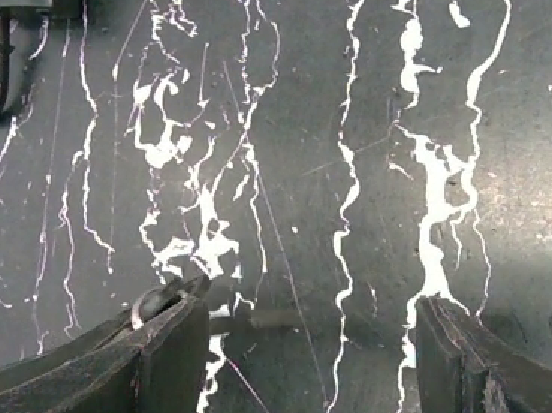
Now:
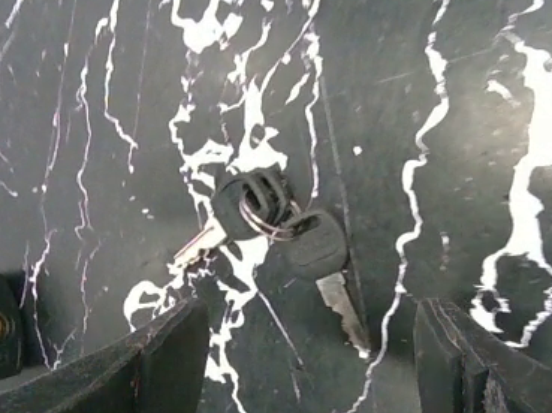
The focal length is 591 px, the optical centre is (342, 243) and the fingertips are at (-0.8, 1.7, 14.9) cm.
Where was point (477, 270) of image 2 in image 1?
[403, 312]
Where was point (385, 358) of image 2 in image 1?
[338, 400]
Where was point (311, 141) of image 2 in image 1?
[257, 227]
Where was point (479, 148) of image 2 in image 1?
[389, 215]
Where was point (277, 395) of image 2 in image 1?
out of view
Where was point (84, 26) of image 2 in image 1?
[63, 158]
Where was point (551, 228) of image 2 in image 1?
[454, 270]
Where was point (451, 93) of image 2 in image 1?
[361, 175]
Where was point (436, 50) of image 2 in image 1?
[344, 144]
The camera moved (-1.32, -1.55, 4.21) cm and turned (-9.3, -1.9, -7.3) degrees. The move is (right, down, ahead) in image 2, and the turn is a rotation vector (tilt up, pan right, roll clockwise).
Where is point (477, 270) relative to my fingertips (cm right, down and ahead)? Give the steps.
Same point in image 1: (403, 312)
Lens distortion: small
Corrected for the turn = (403, 312) rotated by (9.3, 1.9, 7.3) degrees = (419, 224)
Shift in x = 419 − 477 = -58 px
Pixels from centre = 419 − 342 = 77 px
Depth = (focal length × move right − pixels from centre × move ahead) / shift = (591 × (-1.32) − 77 × 4.21) / (-58) = (-780.12 − 324.17) / (-58) = -1104.29 / (-58) = 19.0 cm
Right of the camera = (x − centre x) × depth / focal length = (477 − 342) × 19.0 / 591 = 4.3 cm
Down from the camera = (y − centre y) × depth / focal length = (270 − 243) × 19.0 / 591 = 0.9 cm
From the fingertips = (right, down, depth) − fingertips = (4.3, 0.9, 19.0) − (-0.8, 1.7, 14.9) = (5.1, -0.8, 4.1) cm
Between the fingers? no
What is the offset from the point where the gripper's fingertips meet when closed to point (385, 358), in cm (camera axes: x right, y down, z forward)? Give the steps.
Same point in image 1: (338, 400)
Lens distortion: small
Corrected for the turn = (338, 400) rotated by (9.3, 1.9, 7.3) degrees = (344, 300)
Shift in y = 300 − 358 = -58 px
Pixels from centre = 300 − 243 = 57 px
Depth = (focal length × move down − pixels from centre × move ahead) / shift = (591 × (-1.55) − 57 × 4.21) / (-58) = (-916.05 − 239.97) / (-58) = -1156.02 / (-58) = 19.9 cm
Right of the camera = (x − centre x) × depth / focal length = (385 − 342) × 19.9 / 591 = 1.4 cm
Down from the camera = (y − centre y) × depth / focal length = (358 − 243) × 19.9 / 591 = 3.9 cm
From the fingertips = (right, down, depth) − fingertips = (1.4, 3.9, 19.9) − (-0.8, 1.7, 14.9) = (2.2, 2.2, 5.0) cm
Between the fingers? no
